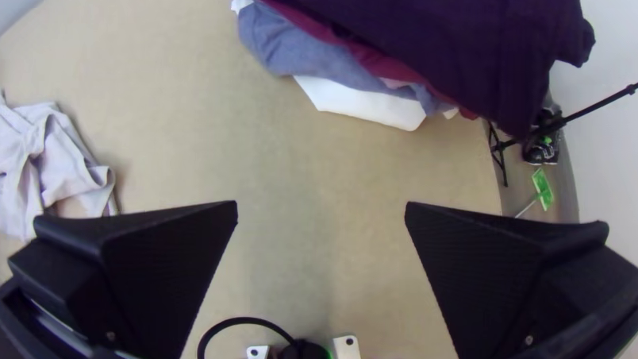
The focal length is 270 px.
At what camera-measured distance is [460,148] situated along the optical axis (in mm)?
280

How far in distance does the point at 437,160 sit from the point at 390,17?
0.179 meters

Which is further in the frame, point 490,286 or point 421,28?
point 421,28

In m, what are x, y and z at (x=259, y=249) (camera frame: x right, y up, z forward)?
(-0.058, -0.070, 0.259)

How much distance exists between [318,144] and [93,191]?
0.285 meters

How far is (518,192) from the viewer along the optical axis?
1255 mm

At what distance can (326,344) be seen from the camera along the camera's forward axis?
0.828 ft

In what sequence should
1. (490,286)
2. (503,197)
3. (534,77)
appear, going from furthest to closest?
1. (503,197)
2. (534,77)
3. (490,286)

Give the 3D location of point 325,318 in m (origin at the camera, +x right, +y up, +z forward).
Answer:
(0.006, -0.145, 0.255)

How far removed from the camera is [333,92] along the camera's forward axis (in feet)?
0.838

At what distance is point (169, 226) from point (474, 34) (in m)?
0.177

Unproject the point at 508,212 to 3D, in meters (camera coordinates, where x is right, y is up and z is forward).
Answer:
(1.031, -0.221, 1.234)

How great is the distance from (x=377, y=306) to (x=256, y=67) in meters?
0.288

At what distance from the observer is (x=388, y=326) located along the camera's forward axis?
257 millimetres

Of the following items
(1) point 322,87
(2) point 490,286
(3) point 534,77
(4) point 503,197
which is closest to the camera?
(2) point 490,286

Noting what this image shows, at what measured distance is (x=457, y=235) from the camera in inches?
2.86

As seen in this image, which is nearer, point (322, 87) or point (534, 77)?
point (534, 77)

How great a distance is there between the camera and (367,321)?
0.843 feet

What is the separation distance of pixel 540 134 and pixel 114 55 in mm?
1799

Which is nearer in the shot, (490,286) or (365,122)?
(490,286)

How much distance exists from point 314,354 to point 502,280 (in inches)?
9.38

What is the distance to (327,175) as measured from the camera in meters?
0.270

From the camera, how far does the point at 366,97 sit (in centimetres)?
24.8
